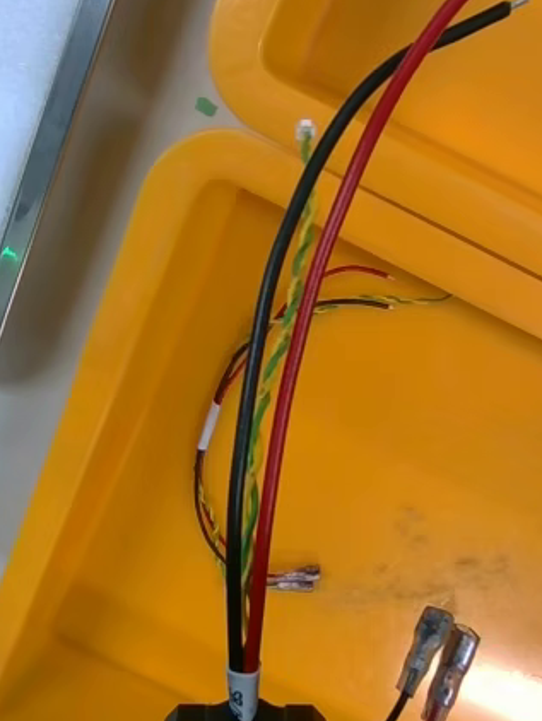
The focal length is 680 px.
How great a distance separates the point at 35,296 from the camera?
30.0 centimetres

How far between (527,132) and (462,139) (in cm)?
2.2

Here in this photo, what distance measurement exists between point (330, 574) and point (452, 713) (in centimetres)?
10.2

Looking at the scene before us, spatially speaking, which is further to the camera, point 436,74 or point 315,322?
point 315,322

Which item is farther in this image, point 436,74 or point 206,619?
point 206,619

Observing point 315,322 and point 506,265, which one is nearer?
point 506,265

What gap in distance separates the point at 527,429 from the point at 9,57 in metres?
0.252

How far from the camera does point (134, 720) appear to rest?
33.9 centimetres

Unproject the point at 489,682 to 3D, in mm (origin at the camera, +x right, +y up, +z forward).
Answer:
(108, -160, 328)

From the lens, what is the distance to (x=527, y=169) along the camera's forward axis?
250 millimetres

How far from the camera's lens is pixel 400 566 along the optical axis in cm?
31.2

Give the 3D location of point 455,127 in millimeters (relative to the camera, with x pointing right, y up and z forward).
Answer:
(66, 84, 249)

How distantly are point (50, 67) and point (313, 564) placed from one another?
24.0 cm

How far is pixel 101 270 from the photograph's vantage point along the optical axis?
291 mm

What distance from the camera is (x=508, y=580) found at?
30.7cm

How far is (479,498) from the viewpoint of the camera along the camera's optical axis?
295 mm

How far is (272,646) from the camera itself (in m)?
0.338

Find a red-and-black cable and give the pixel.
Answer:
(312, 282)
